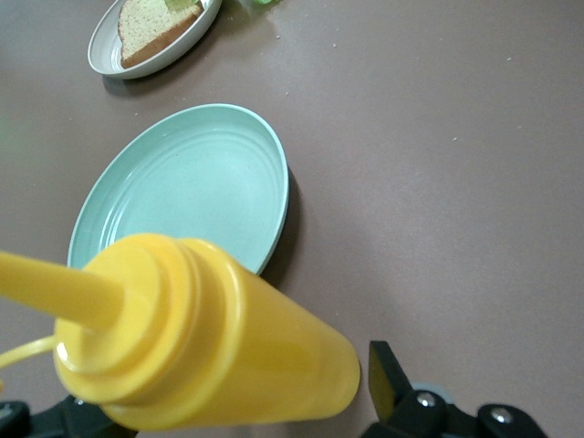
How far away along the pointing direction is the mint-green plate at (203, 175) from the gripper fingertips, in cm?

about 14.4 cm

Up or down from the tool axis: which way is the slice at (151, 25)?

up

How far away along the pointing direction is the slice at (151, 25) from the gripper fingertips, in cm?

about 28.9 cm

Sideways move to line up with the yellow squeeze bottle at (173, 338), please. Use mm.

left 14 mm

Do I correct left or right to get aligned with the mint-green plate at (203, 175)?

left

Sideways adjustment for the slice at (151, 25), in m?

left 0.158 m

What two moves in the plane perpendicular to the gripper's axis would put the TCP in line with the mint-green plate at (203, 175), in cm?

left 6.4 cm and up 8.1 cm

